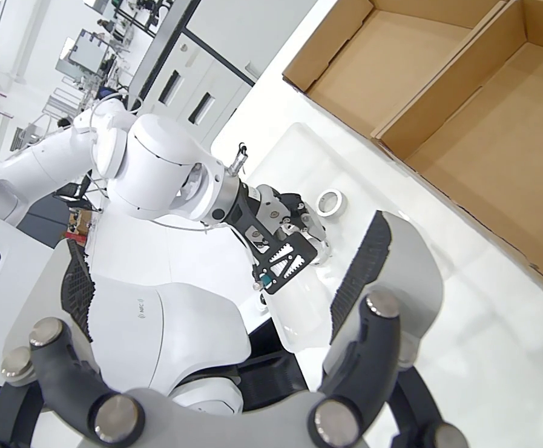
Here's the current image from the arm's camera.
The estimated depth of pixel 160,427 from the camera is 5 centimetres.
The estimated depth of pixel 190,63 from the camera is 91 centimetres.
The estimated depth of pixel 321,217 from the camera is 50 centimetres.
The estimated depth of pixel 240,183 from the camera is 34 centimetres.
The estimated depth of pixel 179,307 from the camera is 51 centimetres.
The estimated depth of pixel 348,110 from the camera is 54 centimetres.
Pixel 148,230 lies at roughly 298 centimetres from the camera.
